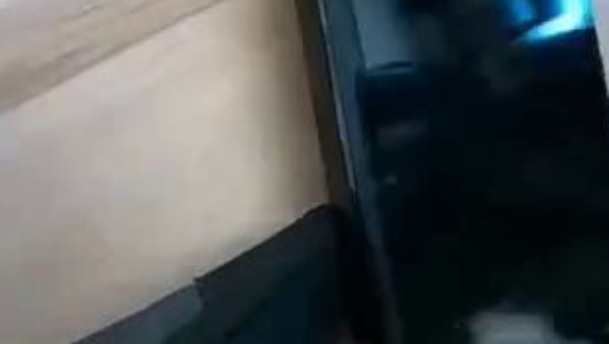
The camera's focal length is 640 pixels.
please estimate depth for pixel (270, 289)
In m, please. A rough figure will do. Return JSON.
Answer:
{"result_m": 0.07}
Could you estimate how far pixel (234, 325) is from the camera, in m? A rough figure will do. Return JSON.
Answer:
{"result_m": 0.07}
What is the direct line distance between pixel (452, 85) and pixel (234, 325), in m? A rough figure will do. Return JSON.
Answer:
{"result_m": 0.05}
